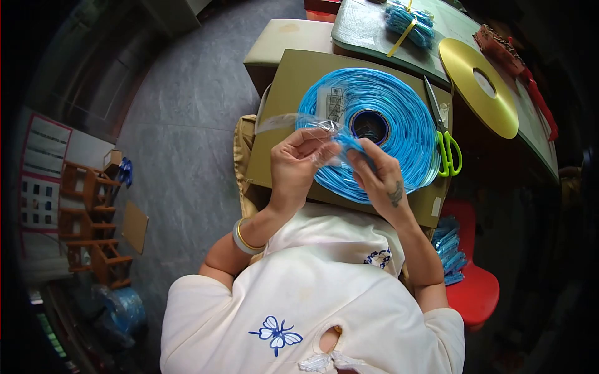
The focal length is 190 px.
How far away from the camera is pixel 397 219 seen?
0.22 meters

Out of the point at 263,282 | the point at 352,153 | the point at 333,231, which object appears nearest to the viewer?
the point at 263,282

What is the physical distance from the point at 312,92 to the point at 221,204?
0.81 m

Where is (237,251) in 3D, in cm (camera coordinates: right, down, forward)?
(-10.4, 9.3, 28.0)

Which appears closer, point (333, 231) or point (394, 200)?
point (394, 200)

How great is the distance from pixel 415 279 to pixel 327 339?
0.23m

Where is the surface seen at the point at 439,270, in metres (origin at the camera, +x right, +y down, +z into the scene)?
(0.244, 0.141, 0.260)

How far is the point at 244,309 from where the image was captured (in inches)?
6.72

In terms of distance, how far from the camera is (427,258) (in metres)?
0.25

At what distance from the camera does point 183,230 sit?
0.98 m

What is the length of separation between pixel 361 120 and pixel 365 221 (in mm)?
222

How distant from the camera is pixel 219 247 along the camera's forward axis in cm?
28.5

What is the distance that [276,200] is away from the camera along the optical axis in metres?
0.23

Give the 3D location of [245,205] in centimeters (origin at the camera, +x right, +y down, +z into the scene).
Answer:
(-12.9, 2.9, 40.8)

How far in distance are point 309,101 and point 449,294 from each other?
73.3cm

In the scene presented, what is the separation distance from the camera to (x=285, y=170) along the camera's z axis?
0.23 meters

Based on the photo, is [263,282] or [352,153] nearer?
[263,282]

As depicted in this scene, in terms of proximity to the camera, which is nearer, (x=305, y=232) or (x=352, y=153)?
(x=352, y=153)

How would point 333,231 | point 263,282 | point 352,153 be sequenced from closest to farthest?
point 263,282
point 352,153
point 333,231

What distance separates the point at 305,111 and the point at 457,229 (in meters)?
0.63

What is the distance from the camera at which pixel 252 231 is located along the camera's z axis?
0.26 m

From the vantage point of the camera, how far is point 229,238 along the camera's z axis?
279 mm

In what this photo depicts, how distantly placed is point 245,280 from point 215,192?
0.85m
